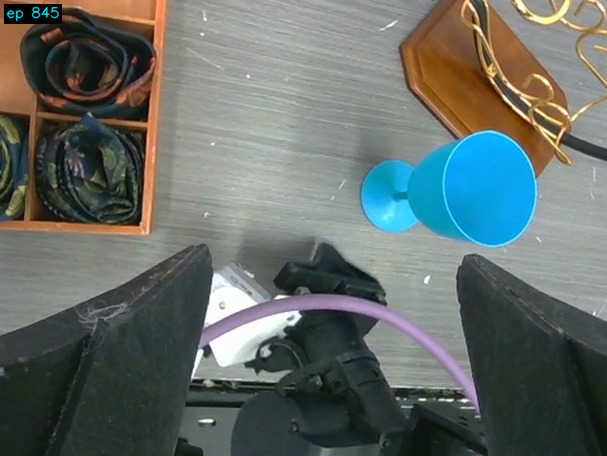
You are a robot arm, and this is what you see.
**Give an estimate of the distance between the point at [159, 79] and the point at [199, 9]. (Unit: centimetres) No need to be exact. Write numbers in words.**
Nine centimetres.

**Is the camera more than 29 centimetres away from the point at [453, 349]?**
Yes.

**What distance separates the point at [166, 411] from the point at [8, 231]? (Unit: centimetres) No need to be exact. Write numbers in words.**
Thirty-eight centimetres.

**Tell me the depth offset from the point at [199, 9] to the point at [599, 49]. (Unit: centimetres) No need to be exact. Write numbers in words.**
Eleven centimetres.

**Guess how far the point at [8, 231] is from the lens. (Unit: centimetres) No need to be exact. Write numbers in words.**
Forty-three centimetres.

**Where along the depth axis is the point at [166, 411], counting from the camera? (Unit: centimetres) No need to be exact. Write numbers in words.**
Twelve centimetres.

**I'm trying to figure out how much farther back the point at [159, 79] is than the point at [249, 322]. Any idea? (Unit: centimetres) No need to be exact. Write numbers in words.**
Ten centimetres.

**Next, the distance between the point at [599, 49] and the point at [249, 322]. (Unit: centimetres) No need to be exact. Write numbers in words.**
Fifty-four centimetres.

